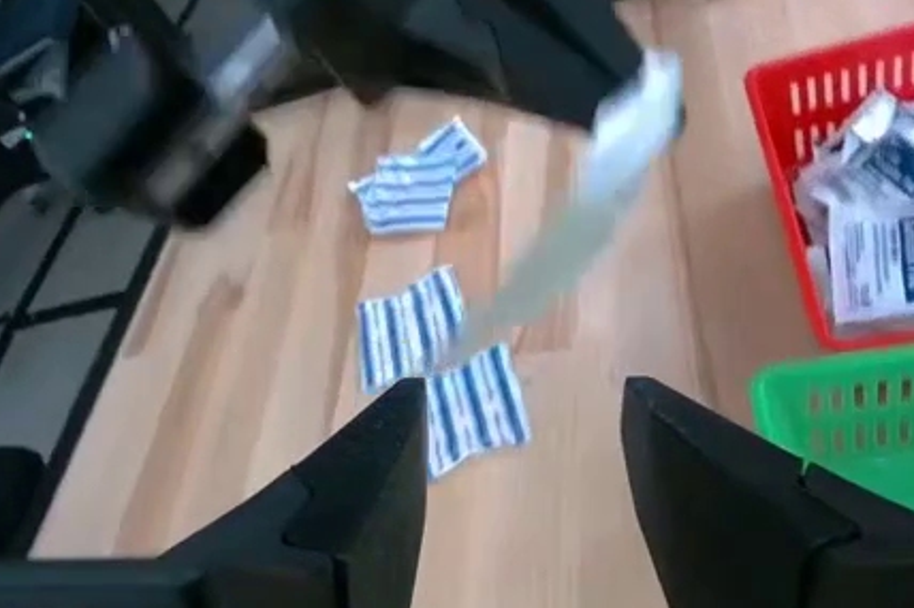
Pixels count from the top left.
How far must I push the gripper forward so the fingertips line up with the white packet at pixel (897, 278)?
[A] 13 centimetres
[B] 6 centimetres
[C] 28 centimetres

A

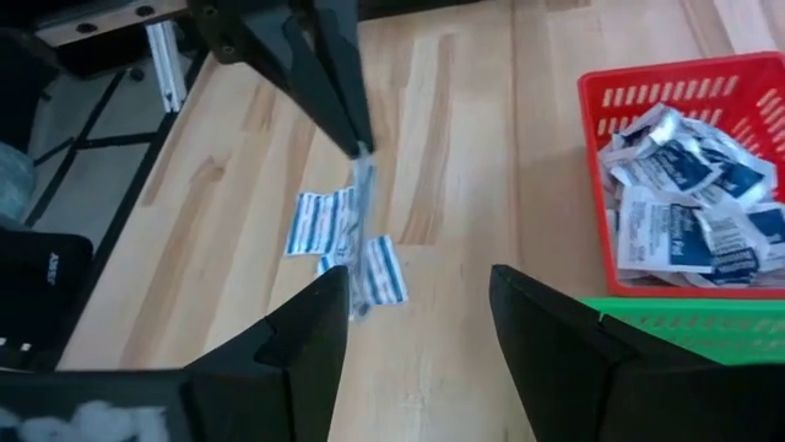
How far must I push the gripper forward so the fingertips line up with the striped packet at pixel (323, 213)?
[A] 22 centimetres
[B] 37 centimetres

A

